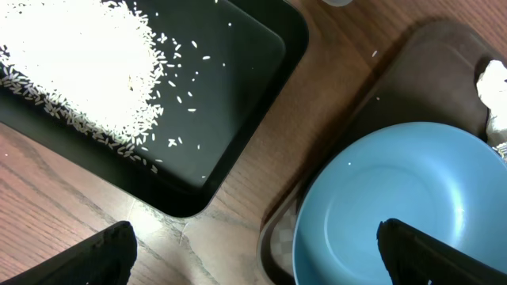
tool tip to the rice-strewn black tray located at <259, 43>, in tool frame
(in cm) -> The fingertips need to go 0.4 centimetres right, 5.1 centimetres up and 17.4 centimetres forward.
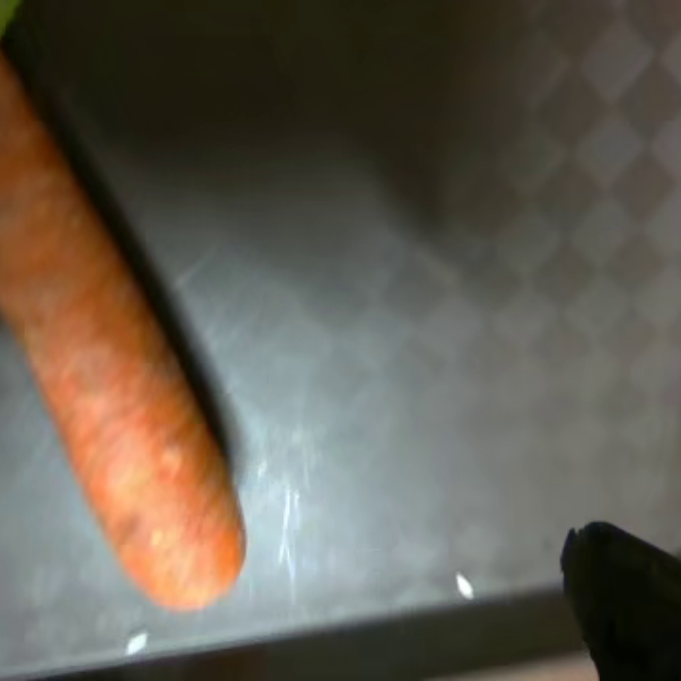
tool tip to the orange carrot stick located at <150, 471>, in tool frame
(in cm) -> The fingertips need to go 2.2 centimetres left, 0.0 centimetres up and 2.1 centimetres forward.
